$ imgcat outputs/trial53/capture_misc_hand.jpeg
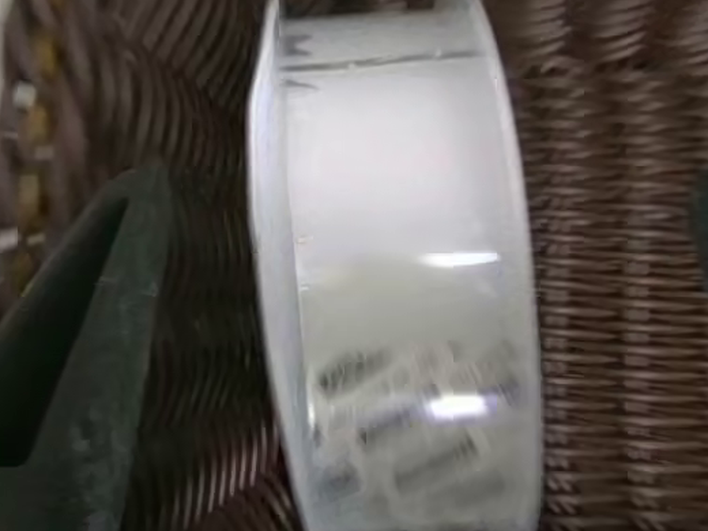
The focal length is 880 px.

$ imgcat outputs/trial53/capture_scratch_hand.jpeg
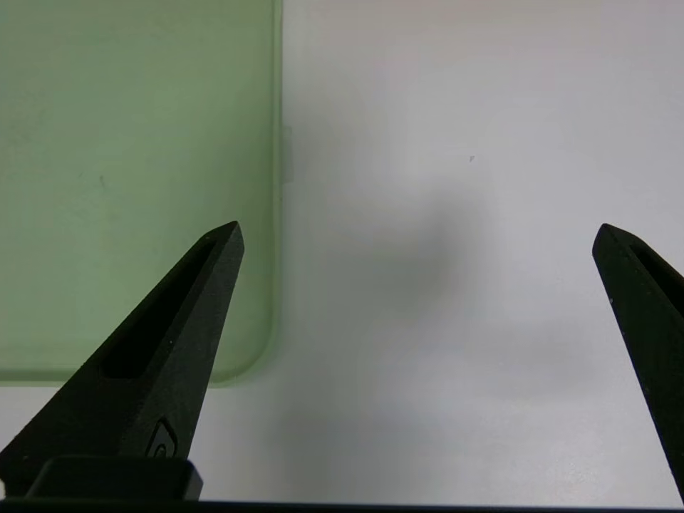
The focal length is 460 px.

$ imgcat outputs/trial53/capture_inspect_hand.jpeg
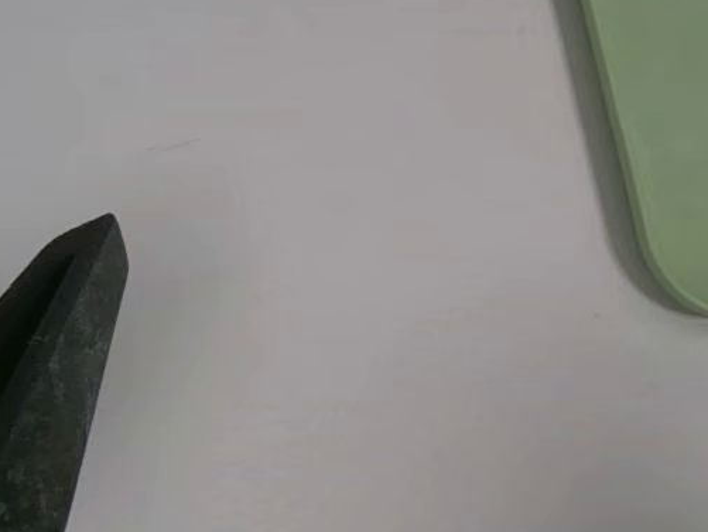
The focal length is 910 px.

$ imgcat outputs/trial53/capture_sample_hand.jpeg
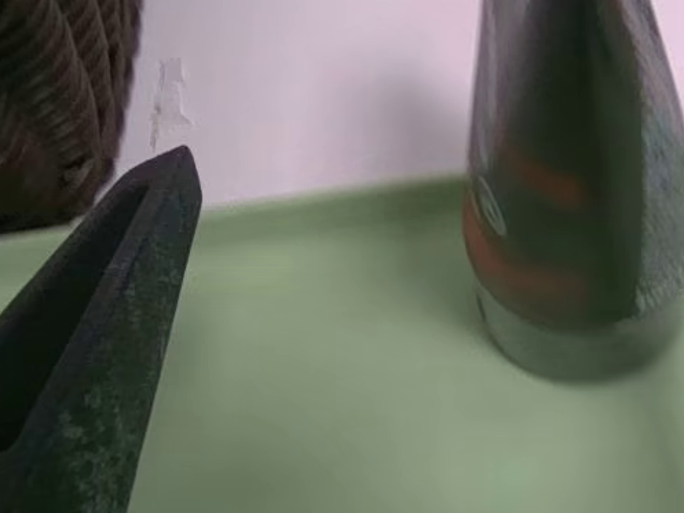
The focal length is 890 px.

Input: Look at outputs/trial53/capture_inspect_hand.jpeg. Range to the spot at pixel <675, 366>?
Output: Approx. 30.6 cm
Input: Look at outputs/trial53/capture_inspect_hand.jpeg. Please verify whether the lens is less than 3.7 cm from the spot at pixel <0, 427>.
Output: No
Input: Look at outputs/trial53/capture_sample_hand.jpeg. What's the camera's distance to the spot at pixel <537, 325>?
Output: Approx. 16.8 cm
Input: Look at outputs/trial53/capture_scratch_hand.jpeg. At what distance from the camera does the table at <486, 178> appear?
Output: Approx. 24.2 cm
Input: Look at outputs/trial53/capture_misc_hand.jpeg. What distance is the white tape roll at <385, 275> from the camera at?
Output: Approx. 12.6 cm
